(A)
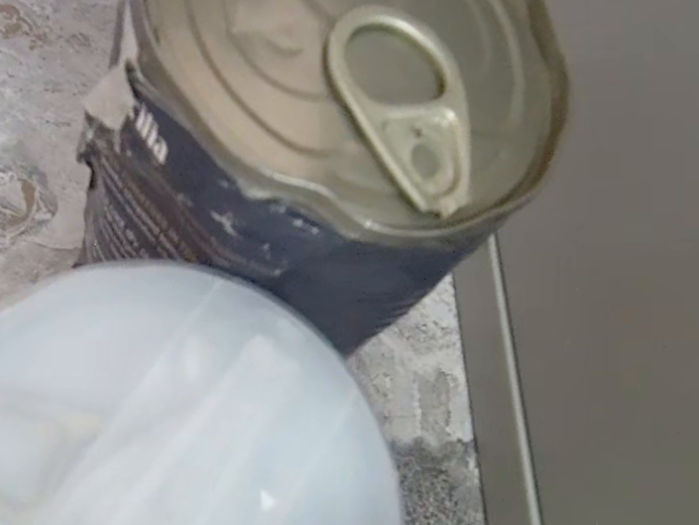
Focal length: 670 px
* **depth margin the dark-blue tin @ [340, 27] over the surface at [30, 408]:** 25 mm
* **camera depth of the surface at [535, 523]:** 193 mm
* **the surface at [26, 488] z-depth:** 80 mm
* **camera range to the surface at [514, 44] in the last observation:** 127 mm
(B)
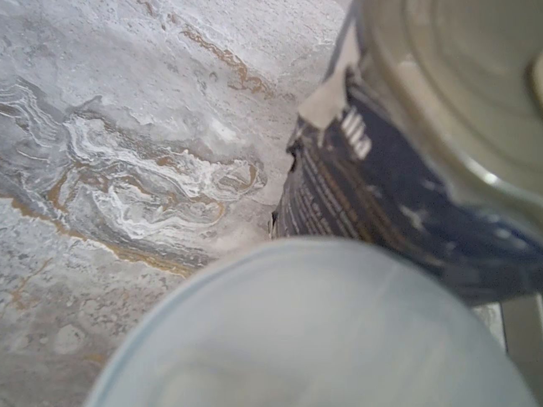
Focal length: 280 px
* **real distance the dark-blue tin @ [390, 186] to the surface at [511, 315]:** 146 mm
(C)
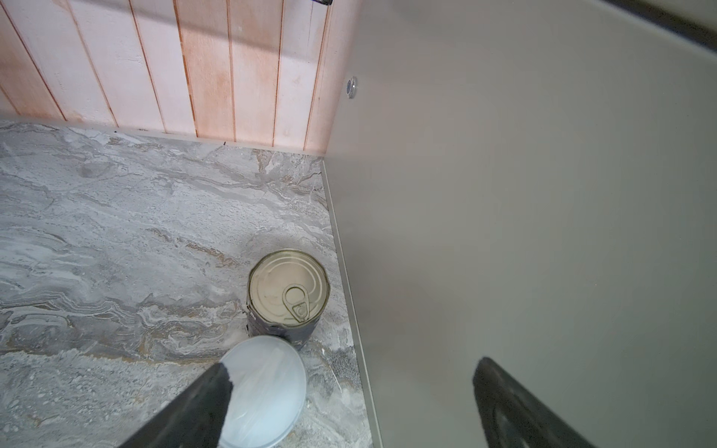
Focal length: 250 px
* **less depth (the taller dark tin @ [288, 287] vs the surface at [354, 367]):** the taller dark tin @ [288, 287]
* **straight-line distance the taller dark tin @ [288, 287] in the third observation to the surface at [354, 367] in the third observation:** 148 mm
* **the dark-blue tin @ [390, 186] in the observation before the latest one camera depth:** 46 mm
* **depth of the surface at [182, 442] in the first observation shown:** 91 mm
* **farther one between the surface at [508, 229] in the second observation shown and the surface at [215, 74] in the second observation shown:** the surface at [215, 74] in the second observation shown
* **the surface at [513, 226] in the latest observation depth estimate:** 128 mm
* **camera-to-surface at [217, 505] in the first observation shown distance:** 89 mm
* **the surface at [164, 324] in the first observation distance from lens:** 98 mm
